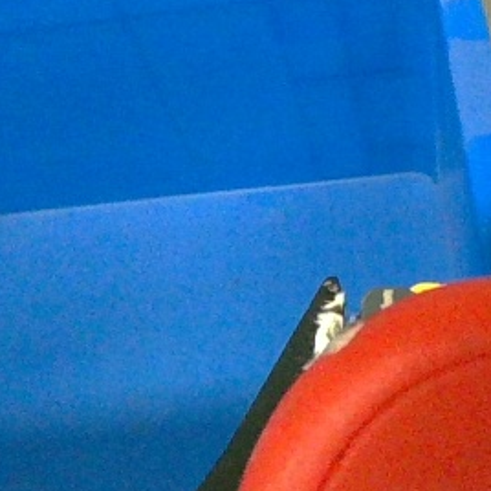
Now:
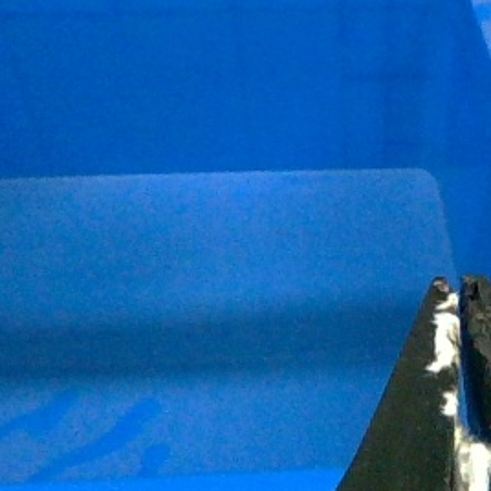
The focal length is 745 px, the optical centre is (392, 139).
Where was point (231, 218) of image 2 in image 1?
[180, 265]
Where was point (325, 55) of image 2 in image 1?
[262, 58]
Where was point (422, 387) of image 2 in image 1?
on the gripper
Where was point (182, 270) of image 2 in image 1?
[119, 344]
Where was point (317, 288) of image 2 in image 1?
hidden
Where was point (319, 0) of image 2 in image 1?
out of view
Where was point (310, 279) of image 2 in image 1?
[275, 351]
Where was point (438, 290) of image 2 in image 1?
on the gripper
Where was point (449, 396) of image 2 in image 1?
on the gripper
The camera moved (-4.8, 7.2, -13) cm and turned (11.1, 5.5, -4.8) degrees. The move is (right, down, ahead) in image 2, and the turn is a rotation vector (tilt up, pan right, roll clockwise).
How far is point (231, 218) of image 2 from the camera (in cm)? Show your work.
Same point in image 1: (180, 265)
Lens distortion: small
With the camera's turn undone = (180, 265) rotated by (-11.1, -5.5, 4.8) degrees = (69, 404)
Shift in y = 404 - 218 = 186 px
Pixels from centre = 404 - 139 = 265 px
Depth = (focal length * move down - pixels from centre * move ahead) / shift = (745 * 7.2 - 265 * (-13)) / 186 = (5364 - (-3445)) / 186 = 8809 / 186 = 47.4 cm
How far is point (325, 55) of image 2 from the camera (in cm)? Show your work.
Same point in image 1: (262, 58)
Lens distortion: small
With the camera's turn undone = (262, 58) rotated by (-11.1, -5.5, 4.8) degrees = (189, 189)
Shift in x = 189 - 325 = -136 px
Pixels from centre = 189 - 392 = -203 px
Depth = (focal length * move right - pixels from centre * move ahead) / shift = (745 * (-4.8) - (-203) * (-13)) / (-136) = (-3576 - 2639) / (-136) = -6215 / (-136) = 45.7 cm
